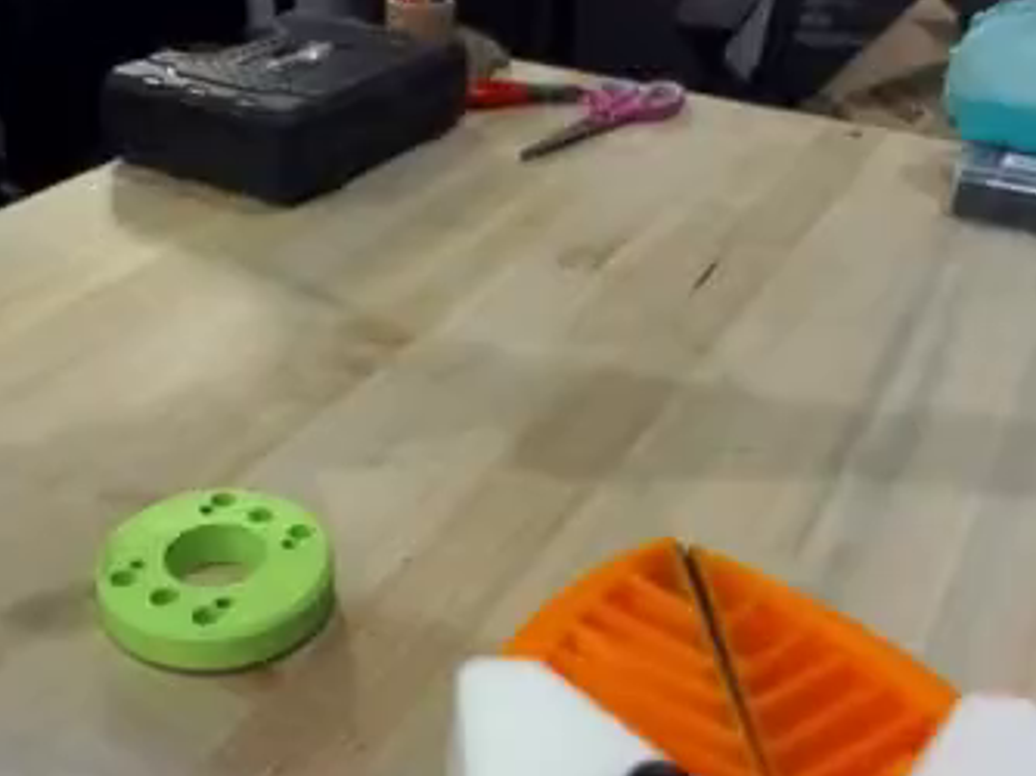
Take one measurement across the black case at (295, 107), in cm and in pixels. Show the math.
True span ≈ 25.8 cm
Endpoints: (127, 158), (463, 58)
Span in the image = √((463 − 127)² + (158 − 58)²) = 351 px
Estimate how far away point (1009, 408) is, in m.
0.556
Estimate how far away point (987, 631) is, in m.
0.428
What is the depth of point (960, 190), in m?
0.737
